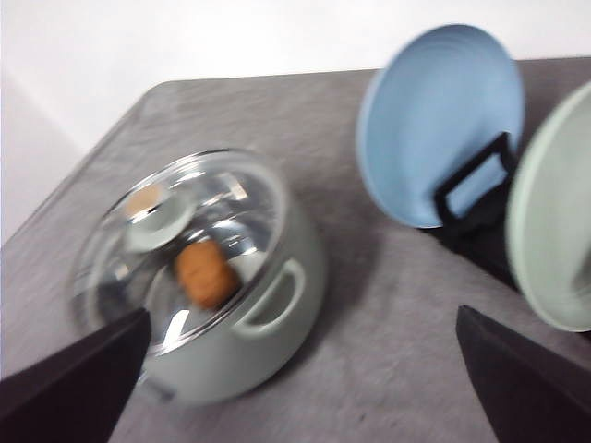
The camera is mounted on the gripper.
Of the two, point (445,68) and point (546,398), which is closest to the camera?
Point (546,398).
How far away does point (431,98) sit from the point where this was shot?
43.2 centimetres.
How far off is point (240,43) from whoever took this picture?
82.5 centimetres.
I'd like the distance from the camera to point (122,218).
46.5 centimetres.
